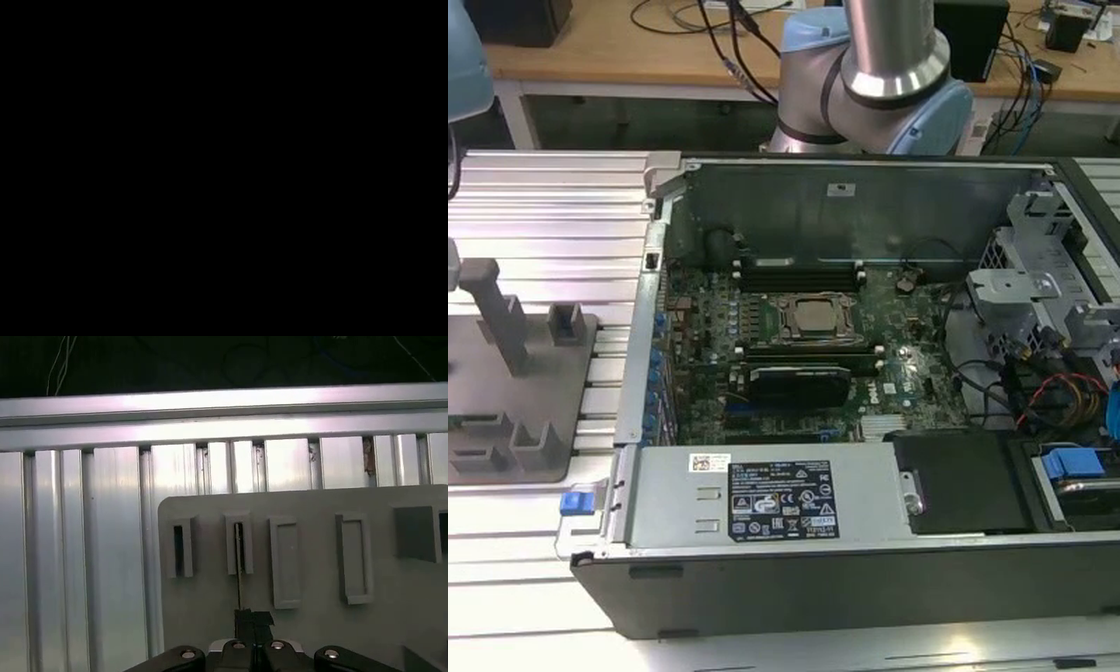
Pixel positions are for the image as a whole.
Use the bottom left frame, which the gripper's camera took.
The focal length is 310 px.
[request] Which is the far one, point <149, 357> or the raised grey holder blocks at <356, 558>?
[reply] Point <149, 357>, it's more distant.
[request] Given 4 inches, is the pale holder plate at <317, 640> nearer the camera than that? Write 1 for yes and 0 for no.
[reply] 0
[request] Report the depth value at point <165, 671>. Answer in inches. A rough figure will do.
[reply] Around 4 inches.
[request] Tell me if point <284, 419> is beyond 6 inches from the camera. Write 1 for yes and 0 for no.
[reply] 1
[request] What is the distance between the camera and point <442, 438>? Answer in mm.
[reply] It's roughly 218 millimeters from the lens.
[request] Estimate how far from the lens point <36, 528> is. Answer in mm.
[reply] The depth is 214 millimeters.
